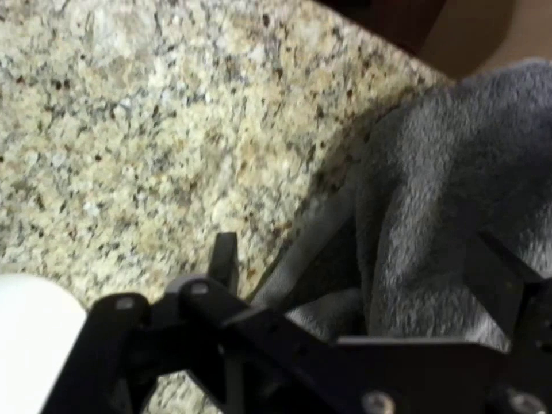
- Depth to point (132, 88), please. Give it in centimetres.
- ~31.9 cm
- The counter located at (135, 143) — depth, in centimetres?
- ~32.6 cm
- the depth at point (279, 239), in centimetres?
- ~34.1 cm
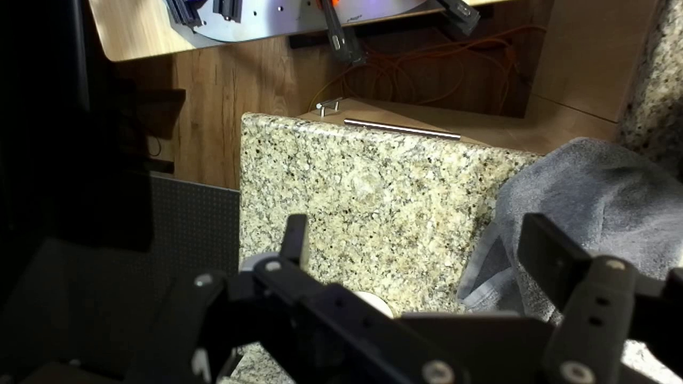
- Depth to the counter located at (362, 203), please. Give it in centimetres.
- ~64.9 cm
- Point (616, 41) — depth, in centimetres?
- ~62.4 cm
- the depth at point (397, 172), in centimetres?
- ~62.0 cm
